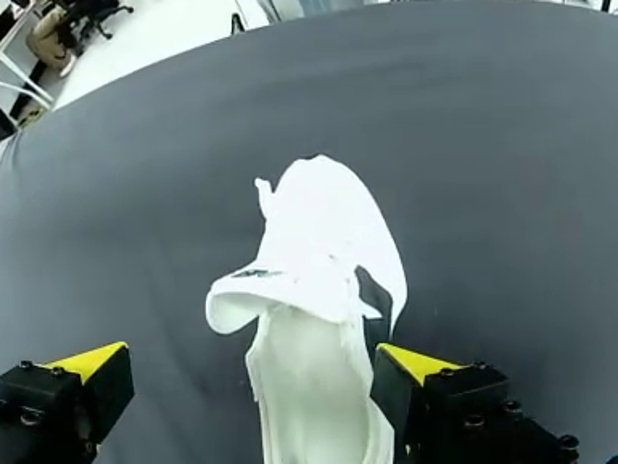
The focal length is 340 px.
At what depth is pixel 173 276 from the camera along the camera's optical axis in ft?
1.121

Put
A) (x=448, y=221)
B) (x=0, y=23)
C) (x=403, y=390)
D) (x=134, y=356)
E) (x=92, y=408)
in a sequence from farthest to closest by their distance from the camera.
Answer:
(x=0, y=23), (x=134, y=356), (x=448, y=221), (x=403, y=390), (x=92, y=408)

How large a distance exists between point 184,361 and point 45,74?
379.7 centimetres

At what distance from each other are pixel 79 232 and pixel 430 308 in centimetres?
45.2

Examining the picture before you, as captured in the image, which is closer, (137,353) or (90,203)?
(137,353)

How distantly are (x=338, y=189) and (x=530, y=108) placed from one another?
25.9 centimetres

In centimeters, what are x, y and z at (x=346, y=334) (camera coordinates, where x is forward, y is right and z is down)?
(18.1, 2.2, 5.6)

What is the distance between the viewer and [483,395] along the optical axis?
2.69 inches

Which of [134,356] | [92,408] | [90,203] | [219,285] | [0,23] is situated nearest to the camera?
[92,408]

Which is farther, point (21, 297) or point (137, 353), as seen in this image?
point (21, 297)

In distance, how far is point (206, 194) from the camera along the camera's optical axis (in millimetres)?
369

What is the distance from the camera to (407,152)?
0.328 metres

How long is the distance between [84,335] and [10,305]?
22.9cm

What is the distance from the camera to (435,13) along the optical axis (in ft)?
1.289

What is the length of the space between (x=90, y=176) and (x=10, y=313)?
28.2 cm

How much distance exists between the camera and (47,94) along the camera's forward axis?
2244 millimetres

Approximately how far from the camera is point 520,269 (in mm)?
262

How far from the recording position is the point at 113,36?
226.6cm

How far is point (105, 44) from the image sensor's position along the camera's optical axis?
2.244 metres

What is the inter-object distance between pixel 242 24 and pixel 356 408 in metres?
1.135

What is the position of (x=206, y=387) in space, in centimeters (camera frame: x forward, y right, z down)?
(28.9, -9.2, 14.9)

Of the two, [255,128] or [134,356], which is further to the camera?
[255,128]

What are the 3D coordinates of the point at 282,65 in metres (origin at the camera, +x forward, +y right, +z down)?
(0.416, -0.030, -0.222)
